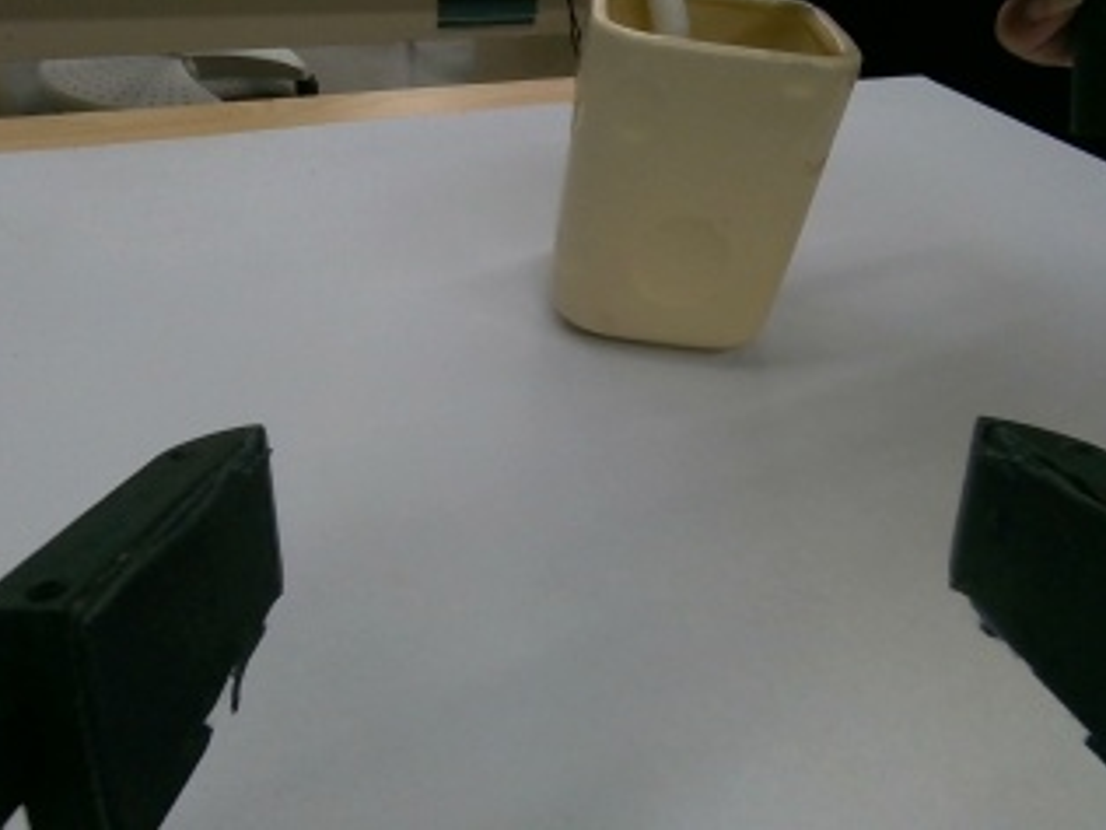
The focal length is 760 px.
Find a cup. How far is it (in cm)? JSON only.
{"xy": [708, 113], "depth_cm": 22.6}
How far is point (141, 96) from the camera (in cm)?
157.9
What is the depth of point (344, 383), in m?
0.257
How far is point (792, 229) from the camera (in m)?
0.255
